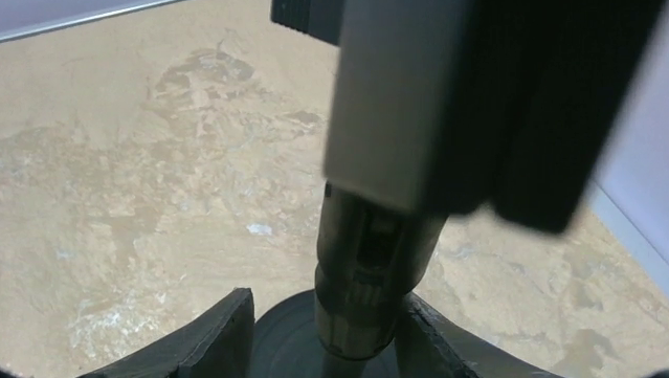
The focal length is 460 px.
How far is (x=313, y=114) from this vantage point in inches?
13.40

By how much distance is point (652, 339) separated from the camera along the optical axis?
0.833ft

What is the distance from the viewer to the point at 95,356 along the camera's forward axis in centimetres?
23.4

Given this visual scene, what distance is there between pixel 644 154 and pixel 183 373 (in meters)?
0.32

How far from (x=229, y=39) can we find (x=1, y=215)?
0.21 meters

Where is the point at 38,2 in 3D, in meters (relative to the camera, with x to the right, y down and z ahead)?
(-0.272, -0.170, 0.420)

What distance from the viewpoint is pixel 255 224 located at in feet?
0.93

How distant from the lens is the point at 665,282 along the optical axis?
0.904 ft

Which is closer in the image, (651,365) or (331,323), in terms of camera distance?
(331,323)

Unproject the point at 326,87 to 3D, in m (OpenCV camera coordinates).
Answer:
(-0.007, -0.078, 0.358)

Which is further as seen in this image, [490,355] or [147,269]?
[147,269]

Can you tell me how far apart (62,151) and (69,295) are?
111 mm

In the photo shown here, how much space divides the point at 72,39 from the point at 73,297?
0.765 feet

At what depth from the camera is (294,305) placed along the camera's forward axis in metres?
0.24

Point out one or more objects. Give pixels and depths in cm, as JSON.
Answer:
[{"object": "post", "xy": [361, 265], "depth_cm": 9.1}]

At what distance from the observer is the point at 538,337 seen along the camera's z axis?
0.824ft

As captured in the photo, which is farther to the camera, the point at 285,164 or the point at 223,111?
the point at 223,111

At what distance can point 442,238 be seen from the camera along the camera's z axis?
0.938 feet
